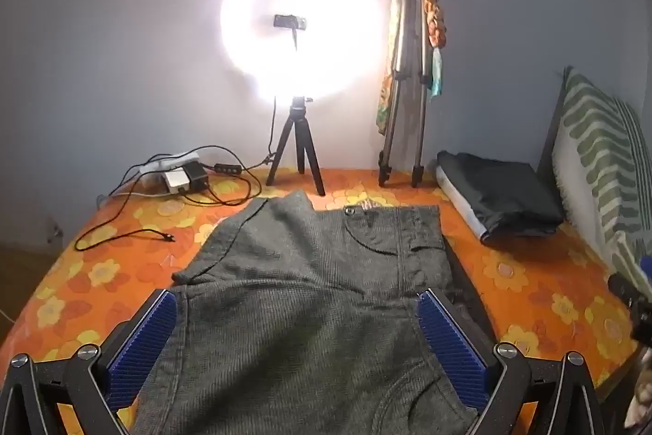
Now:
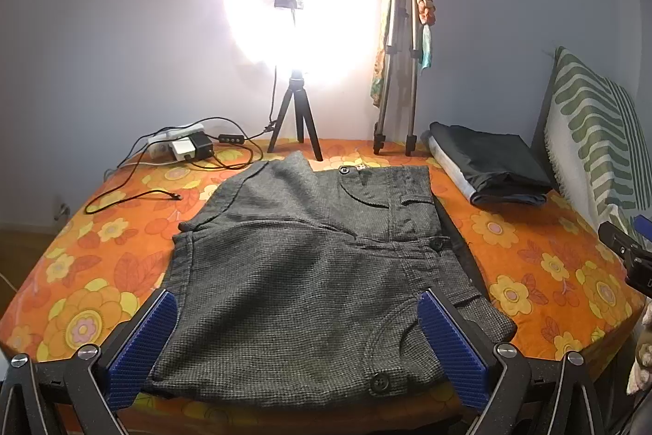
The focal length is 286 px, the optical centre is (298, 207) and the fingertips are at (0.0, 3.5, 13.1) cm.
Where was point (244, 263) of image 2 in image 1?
[244, 330]
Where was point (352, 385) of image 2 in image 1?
out of view
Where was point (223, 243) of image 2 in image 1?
[221, 304]
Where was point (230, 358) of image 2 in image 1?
[233, 433]
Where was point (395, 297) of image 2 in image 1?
[405, 362]
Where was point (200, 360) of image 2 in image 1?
out of view
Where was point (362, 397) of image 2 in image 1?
out of view
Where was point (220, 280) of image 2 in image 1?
[218, 347]
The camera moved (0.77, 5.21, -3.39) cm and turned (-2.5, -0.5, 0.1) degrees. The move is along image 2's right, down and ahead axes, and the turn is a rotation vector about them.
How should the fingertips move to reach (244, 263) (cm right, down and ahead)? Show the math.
In image 1: (244, 330)
Lens distortion: too large to triangulate
Depth ≈ 31.0 cm
Right of the camera ≈ -6.1 cm
Down from the camera ≈ 6.2 cm
From the fingertips = (right, down, depth) - fingertips = (-6.1, 6.2, 31.0) - (0.0, 3.5, 13.1) = (-6.1, 2.7, 17.9) cm
Between the fingers? no
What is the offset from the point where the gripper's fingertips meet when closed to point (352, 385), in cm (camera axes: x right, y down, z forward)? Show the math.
In image 1: out of view, so can't triangulate
Depth ≈ 20.0 cm
Right of the camera ≈ 4.5 cm
Down from the camera ≈ 14.7 cm
From the fingertips = (right, down, depth) - fingertips = (4.5, 14.7, 20.0) - (0.0, 3.5, 13.1) = (4.5, 11.2, 6.9) cm
Between the fingers? no
